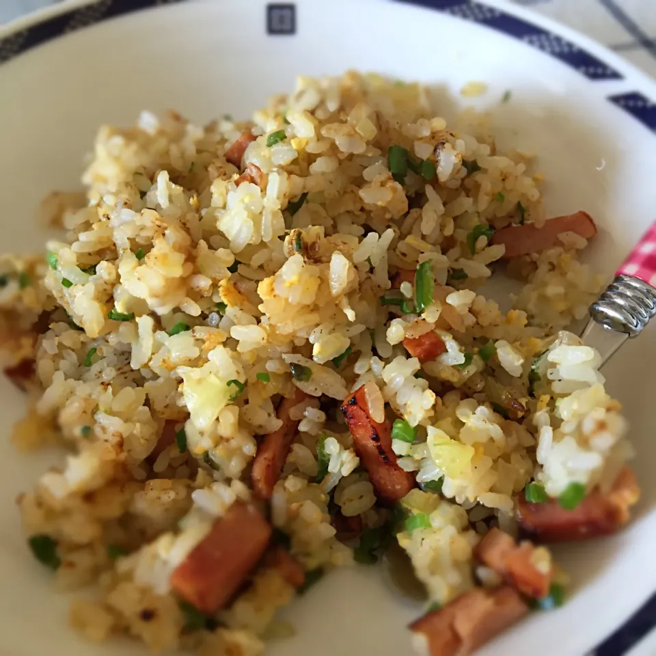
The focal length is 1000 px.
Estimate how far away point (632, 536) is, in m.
0.23
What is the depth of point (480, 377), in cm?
26.3
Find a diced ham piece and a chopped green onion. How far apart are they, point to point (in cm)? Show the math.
Diced ham piece: at (584, 513), depth: about 23.3 cm
Chopped green onion: at (424, 285), depth: about 26.2 cm
Gap across the image: about 6.5 cm
Depth gap = 26.2 - 23.3 = 2.9 cm
Total distance = sqrt(gap across the image^2 + depth gap^2) = sqrt(6.5^2 + 2.9^2) = 7.1 cm
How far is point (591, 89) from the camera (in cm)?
30.6
